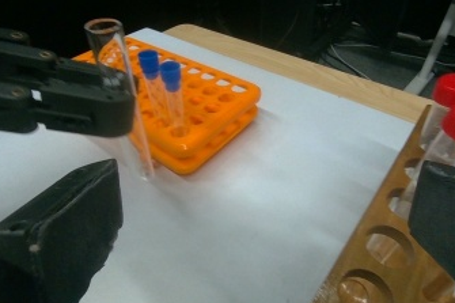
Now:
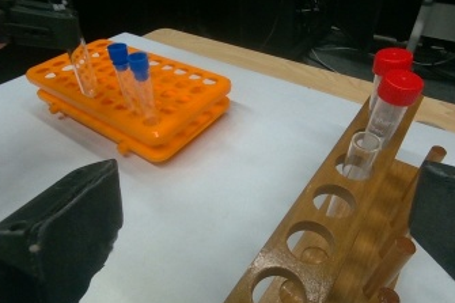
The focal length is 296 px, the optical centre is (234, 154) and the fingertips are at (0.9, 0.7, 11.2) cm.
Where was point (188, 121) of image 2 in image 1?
[216, 132]
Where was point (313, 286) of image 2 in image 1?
out of view
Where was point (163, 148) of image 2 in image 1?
[190, 160]
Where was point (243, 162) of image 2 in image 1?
[272, 177]
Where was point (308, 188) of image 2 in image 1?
[360, 228]
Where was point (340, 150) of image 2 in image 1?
[392, 183]
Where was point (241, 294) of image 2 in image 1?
out of view
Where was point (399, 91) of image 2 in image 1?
out of view
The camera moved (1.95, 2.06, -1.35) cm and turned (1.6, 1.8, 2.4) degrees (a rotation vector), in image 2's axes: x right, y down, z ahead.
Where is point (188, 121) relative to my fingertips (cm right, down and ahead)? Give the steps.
In image 1: (216, 132)
Lens distortion: small
Without the rotation = (216, 132) rotated by (-1.6, -1.8, -2.4) degrees = (206, 141)
Shift in y = 141 − 121 = 20 px
Pixels from centre = 141 − 154 = -13 px
Depth = (focal length × move down − pixels from centre × move ahead) / shift = (296 × 2.06 − (-13) × (-1.35)) / 20 = (609.76 − 17.55) / 20 = 592.21 / 20 = 29.6 cm
Right of the camera = (x − centre x) × depth / focal length = (188 − 234) × 29.6 / 296 = -4.6 cm
Down from the camera = (y − centre y) × depth / focal length = (121 − 154) × 29.6 / 296 = -3.3 cm
Offset = (right, down, depth) − fingertips = (-4.6, -3.3, 29.6) − (0.9, 0.7, 11.2) = (-5.5, -4.0, 18.4) cm
Would closing now pinch that exact spot? no
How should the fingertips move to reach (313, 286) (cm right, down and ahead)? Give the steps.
In image 1: out of view, so can't triangulate
Depth by eye ≈ 12.6 cm
Right of the camera = (x − centre x) × depth / focal length = (313 − 234) × 12.6 / 296 = 3.4 cm
Down from the camera = (y − centre y) × depth / focal length = (286 − 154) × 12.6 / 296 = 5.6 cm
Offset = (right, down, depth) − fingertips = (3.4, 5.6, 12.6) − (0.9, 0.7, 11.2) = (2.5, 4.9, 1.4) cm
Would closing now pinch that exact spot? no
